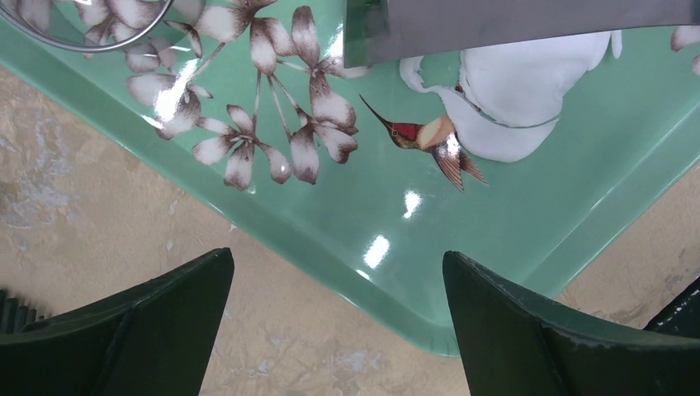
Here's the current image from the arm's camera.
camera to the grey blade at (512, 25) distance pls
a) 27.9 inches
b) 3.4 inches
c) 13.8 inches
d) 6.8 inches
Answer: d
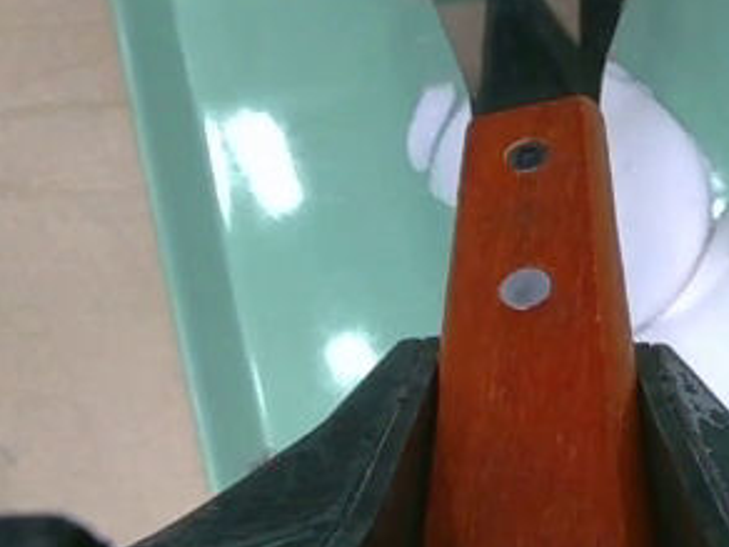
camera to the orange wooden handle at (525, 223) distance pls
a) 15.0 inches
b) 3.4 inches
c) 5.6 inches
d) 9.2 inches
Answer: c
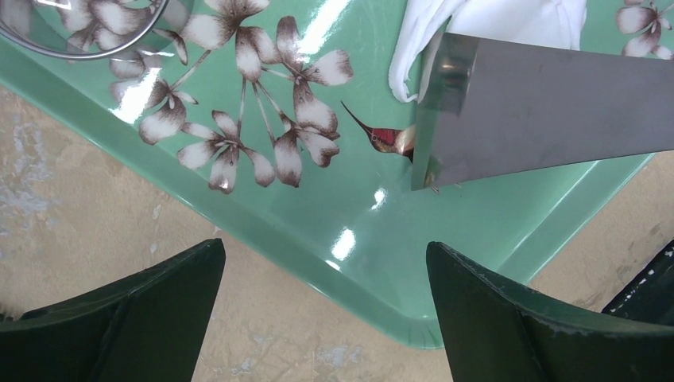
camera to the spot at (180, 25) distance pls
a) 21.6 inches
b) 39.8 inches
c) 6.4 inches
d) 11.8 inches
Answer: c
